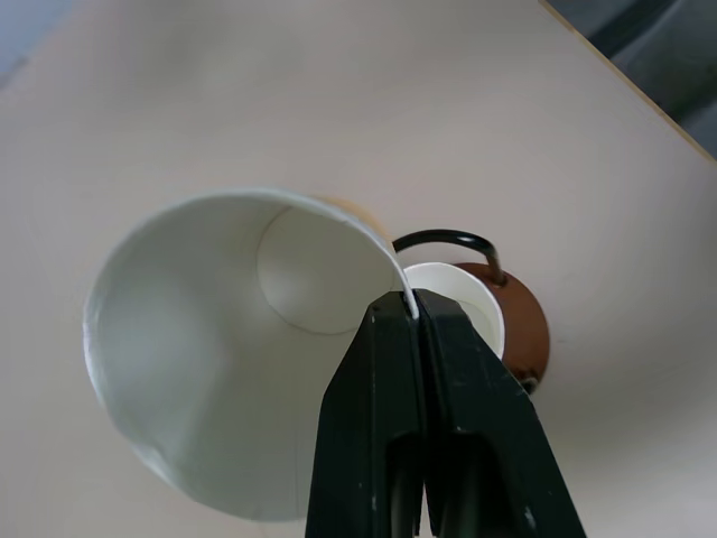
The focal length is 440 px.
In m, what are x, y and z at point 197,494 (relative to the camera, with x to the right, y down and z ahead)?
(-0.033, 0.046, 0.090)

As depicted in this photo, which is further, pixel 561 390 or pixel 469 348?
pixel 561 390

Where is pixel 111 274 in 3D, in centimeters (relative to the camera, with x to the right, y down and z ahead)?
(-4.6, 0.1, 8.1)

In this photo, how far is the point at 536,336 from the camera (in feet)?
0.900

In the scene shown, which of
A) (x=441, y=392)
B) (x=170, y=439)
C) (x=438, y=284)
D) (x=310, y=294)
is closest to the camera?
(x=441, y=392)

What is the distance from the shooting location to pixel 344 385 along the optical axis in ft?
0.220

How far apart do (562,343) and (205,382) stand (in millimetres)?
231

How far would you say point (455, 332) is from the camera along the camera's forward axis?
0.073 metres

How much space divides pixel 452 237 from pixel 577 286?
125 millimetres

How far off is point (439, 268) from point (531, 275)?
7.6cm

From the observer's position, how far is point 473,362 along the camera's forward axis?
0.067m

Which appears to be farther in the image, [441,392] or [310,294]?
[310,294]

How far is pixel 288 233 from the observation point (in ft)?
0.512

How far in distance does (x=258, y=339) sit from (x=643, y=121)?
280 millimetres

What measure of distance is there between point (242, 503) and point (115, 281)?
0.053m

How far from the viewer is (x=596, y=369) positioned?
10.51 inches

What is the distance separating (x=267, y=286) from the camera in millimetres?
163

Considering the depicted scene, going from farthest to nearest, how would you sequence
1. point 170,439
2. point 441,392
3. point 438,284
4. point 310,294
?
point 438,284 > point 310,294 > point 170,439 > point 441,392

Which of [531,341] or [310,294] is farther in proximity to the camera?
[531,341]

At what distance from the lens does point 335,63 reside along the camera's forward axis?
1.175 feet

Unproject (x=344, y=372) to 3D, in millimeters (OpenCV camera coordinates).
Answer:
(-2, 16, 69)

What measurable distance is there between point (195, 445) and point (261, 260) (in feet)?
0.245

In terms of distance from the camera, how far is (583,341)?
271 millimetres
